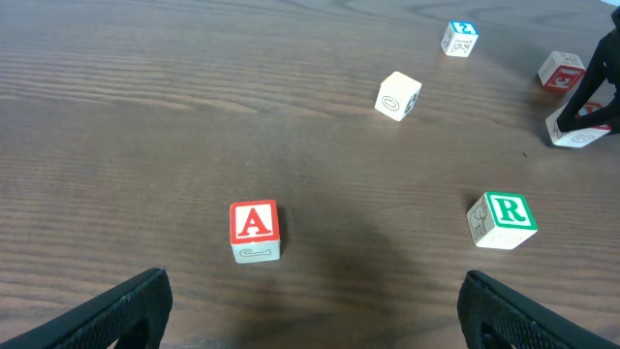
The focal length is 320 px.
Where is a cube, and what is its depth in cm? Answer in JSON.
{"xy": [399, 90], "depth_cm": 29.1}
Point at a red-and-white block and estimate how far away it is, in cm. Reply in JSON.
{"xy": [563, 69], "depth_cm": 34.7}
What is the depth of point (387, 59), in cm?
37.7
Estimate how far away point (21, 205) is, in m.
0.23
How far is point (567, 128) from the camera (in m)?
0.27
